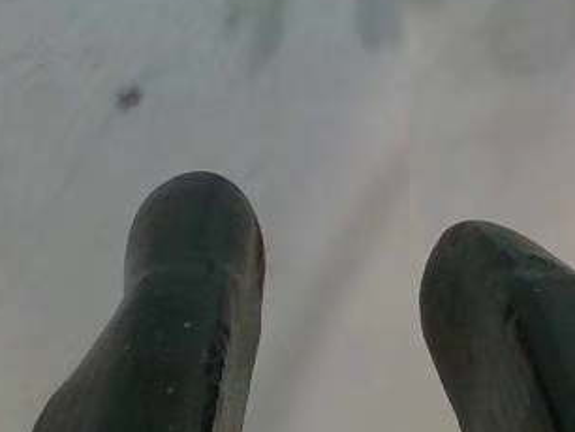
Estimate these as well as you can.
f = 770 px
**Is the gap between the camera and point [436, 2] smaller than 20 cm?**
No

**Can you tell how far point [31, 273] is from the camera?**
26.7 cm

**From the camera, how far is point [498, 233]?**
9.9 cm

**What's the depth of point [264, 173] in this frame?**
28.8 cm

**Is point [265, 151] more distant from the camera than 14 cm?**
Yes

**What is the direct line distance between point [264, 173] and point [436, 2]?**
9.2 cm

